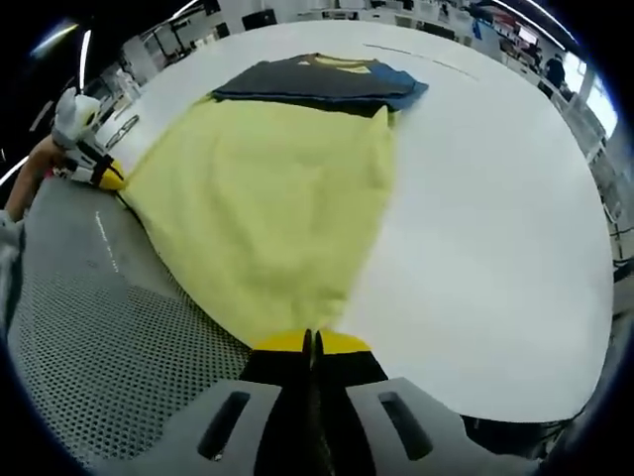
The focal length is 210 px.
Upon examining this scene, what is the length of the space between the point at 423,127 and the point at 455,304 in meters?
0.180

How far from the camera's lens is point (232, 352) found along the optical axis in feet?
0.387

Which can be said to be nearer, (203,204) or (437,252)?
(437,252)

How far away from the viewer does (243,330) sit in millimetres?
124

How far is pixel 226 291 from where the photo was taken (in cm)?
13.6

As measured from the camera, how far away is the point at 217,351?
0.380ft

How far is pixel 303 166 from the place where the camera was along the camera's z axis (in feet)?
0.563

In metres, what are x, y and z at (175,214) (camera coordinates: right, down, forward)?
(-0.136, -0.023, 0.174)

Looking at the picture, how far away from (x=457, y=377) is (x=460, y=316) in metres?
0.042

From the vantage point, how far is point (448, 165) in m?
0.157

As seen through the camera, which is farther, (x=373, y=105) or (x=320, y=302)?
(x=373, y=105)

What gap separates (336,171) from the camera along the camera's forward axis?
0.161 m

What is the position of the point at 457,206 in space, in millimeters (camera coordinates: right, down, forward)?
(115, -25, 139)

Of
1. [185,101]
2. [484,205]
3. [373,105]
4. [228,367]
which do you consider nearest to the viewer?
[228,367]

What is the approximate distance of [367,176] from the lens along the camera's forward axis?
152 mm

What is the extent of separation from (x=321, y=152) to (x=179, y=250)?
0.501 feet

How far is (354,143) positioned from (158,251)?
21.0 cm
